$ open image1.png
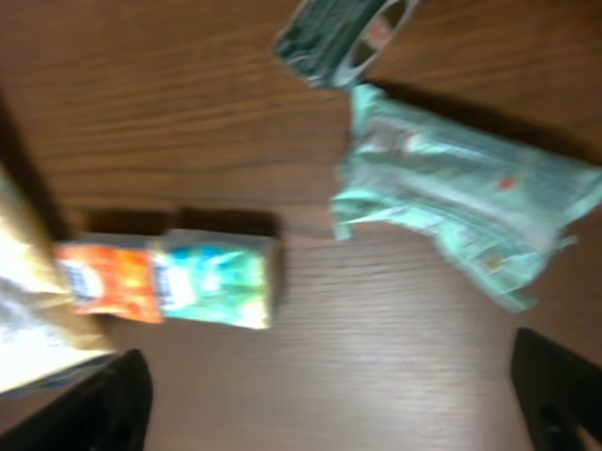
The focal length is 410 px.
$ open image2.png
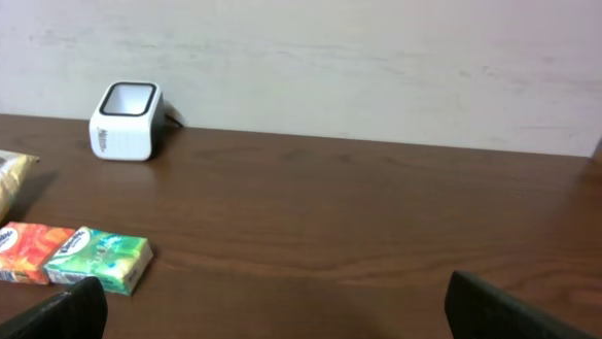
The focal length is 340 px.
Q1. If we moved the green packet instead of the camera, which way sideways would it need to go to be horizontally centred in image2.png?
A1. right

